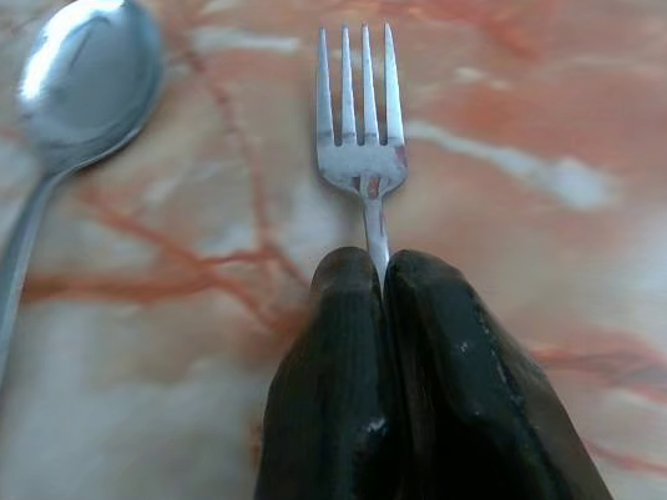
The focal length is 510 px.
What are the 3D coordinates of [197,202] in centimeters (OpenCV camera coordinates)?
(-3.5, -1.2, 12.9)

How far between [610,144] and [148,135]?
12.8 centimetres

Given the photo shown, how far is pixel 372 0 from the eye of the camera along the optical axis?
6.87 inches

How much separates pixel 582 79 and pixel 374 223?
0.084 metres

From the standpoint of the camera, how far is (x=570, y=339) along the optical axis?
106 millimetres

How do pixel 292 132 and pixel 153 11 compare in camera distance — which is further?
pixel 153 11

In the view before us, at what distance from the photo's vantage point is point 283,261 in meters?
0.119

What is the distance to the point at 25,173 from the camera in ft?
0.446

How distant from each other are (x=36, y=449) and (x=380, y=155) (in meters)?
0.102

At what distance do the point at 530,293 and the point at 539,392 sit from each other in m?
0.052

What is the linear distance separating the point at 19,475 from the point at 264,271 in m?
0.062

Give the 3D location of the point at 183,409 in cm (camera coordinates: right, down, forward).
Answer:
(-3.0, 3.2, 10.2)

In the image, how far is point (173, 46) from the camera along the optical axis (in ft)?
0.536

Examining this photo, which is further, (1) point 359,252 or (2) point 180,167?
(2) point 180,167

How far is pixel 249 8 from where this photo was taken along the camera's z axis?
174 mm

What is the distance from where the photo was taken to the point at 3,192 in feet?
0.435

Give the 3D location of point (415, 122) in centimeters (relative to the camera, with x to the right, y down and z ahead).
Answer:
(2.3, -3.6, 14.1)

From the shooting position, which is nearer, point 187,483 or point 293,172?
point 187,483

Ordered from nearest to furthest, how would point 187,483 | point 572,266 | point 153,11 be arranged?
point 187,483 → point 572,266 → point 153,11

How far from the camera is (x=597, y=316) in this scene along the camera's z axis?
0.357ft

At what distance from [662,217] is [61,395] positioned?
14.2cm

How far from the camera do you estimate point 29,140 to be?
0.143 m

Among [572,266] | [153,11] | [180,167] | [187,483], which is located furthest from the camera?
[153,11]
